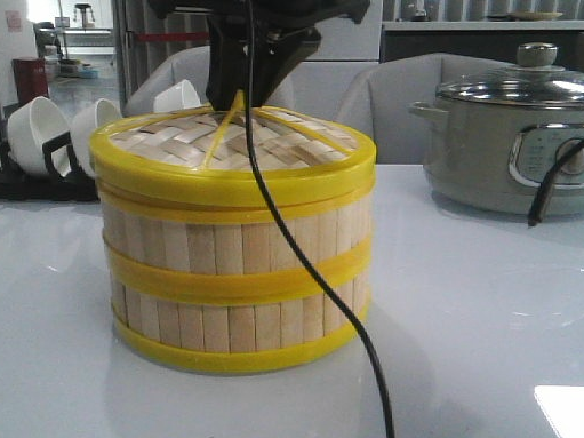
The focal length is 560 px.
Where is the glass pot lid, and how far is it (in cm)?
(537, 79), 69.7 cm
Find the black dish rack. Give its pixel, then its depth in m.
(85, 189), 0.759 m
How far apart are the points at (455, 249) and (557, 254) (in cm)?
10.7
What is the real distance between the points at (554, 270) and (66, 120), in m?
0.693
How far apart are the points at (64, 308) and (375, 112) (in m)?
0.772
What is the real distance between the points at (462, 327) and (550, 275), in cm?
15.4
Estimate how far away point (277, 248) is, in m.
0.369
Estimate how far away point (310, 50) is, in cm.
38.8
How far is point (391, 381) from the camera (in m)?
0.397
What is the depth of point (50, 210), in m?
0.756
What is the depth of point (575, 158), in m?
0.620
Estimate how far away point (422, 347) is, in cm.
43.8
